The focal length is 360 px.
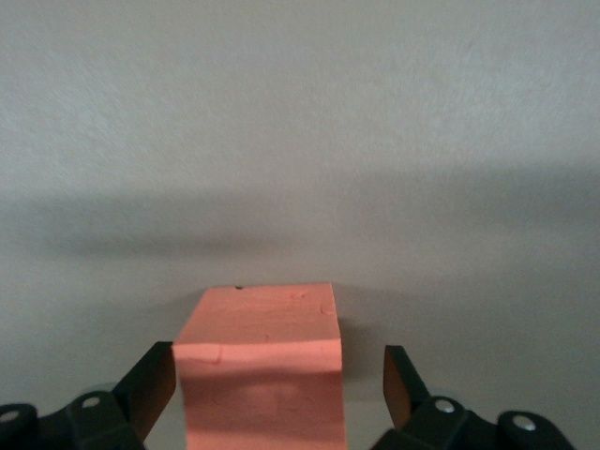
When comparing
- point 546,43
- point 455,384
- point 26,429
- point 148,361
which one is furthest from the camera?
point 455,384

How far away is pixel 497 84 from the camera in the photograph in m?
0.16

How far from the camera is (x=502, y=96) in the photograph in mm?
162

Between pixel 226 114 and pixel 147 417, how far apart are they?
0.12 metres

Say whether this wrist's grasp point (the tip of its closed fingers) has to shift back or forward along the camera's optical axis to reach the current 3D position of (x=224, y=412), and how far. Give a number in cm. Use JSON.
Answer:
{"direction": "back", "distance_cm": 3.3}

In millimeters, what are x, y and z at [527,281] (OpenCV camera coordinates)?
(111, 26, 179)

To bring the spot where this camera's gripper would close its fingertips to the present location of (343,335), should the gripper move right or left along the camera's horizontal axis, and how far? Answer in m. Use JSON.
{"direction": "right", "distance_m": 0.031}

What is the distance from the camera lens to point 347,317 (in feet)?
0.60

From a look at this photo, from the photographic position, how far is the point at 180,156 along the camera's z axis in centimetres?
16.8

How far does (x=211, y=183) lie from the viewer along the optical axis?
0.17m

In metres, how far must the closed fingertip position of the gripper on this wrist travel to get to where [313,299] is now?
0.04

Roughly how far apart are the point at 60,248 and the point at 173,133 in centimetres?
8.1

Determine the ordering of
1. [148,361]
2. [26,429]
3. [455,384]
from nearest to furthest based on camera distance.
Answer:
[26,429], [148,361], [455,384]

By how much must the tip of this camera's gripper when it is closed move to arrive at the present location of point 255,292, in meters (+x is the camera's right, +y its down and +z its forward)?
(-0.012, -0.032, 0.009)

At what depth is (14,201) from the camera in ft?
0.56

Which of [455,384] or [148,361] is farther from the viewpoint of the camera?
[455,384]

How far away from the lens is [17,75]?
6.34 inches

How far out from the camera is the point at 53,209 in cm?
17.2

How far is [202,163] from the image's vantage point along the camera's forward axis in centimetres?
16.8

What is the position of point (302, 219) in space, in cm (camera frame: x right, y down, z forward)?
(0.0, -0.4, 17.3)

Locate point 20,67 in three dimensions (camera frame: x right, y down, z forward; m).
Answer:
(-0.126, -0.072, 0.160)

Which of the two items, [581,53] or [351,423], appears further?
[351,423]

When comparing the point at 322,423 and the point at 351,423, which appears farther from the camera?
the point at 351,423

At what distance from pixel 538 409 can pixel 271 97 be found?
21.1 cm

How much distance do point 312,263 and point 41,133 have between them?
140 mm

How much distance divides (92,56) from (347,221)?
13.6 cm

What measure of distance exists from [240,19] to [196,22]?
1.9 centimetres
